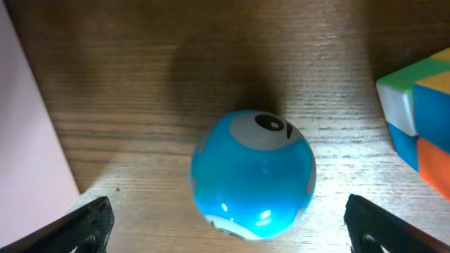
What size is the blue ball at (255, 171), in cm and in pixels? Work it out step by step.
Real size ≈ 5.5 cm
Endpoints: (207, 220), (297, 130)
Size in the image = sqrt((297 - 207)^2 + (220 - 130)^2) = 127 px
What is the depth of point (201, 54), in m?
0.123
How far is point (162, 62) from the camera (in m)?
0.127
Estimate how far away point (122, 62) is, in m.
0.129
